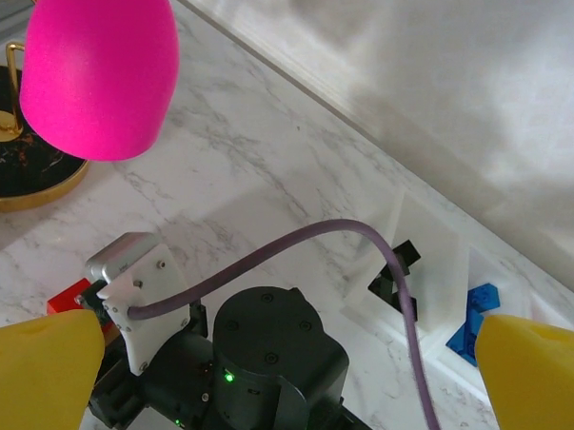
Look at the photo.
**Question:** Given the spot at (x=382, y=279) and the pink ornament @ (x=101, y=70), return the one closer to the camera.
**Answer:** That would be the pink ornament @ (x=101, y=70).

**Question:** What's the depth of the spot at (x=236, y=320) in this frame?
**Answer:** Estimated at 18.9 centimetres.

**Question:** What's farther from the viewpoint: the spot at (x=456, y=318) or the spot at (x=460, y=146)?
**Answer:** The spot at (x=460, y=146) is further.

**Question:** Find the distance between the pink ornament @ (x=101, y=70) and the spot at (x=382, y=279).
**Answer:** Estimated: 37.8 centimetres.

